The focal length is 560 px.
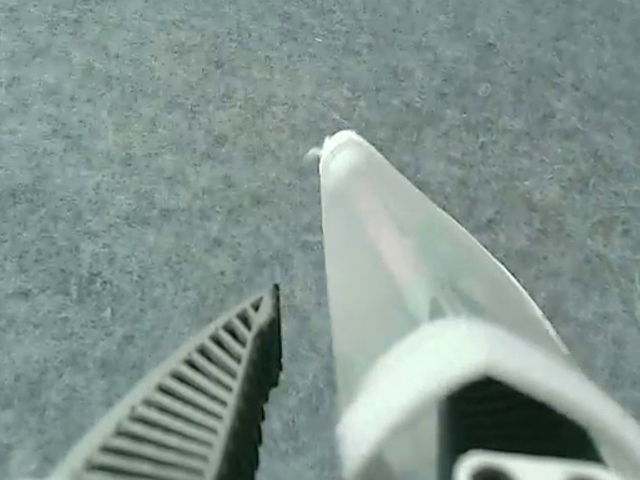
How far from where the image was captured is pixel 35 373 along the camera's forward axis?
0.254m

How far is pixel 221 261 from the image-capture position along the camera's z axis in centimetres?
27.6

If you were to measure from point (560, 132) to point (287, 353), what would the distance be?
0.614 feet

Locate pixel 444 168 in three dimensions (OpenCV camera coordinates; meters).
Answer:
(0.066, -0.037, 0.293)

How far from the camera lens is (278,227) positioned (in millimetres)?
284

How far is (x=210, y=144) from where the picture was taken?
30.4 cm

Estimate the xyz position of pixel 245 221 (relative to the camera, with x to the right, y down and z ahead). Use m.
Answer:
(-0.038, -0.009, 0.285)

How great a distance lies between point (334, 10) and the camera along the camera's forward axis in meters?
0.343

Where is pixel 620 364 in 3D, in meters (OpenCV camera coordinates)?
(0.137, 0.057, 0.250)

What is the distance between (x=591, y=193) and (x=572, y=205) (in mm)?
13

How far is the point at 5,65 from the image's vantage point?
1.051 ft

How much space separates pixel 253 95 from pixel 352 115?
0.057 meters

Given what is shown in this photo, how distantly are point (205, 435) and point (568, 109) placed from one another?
0.940ft

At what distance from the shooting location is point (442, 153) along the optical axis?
0.976 feet

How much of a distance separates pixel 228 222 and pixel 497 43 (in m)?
0.195

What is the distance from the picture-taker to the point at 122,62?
32.2cm

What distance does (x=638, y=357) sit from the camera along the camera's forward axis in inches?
9.92

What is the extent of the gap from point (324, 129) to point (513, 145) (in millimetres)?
102

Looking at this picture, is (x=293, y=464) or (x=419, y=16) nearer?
(x=293, y=464)
